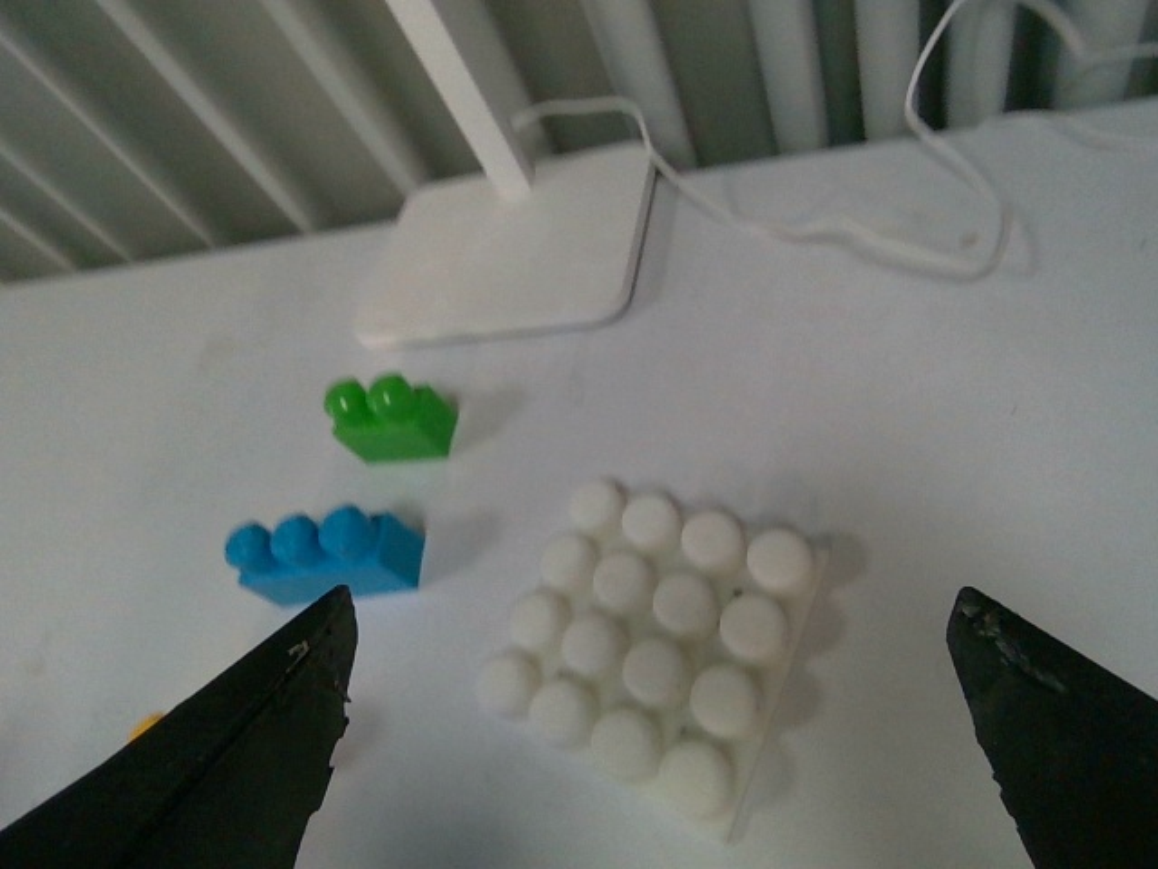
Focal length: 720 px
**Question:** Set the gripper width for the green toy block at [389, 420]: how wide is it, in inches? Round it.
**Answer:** 3 in

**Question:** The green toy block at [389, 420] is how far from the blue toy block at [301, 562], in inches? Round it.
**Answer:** 4 in

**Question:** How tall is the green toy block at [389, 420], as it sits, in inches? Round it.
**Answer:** 2 in

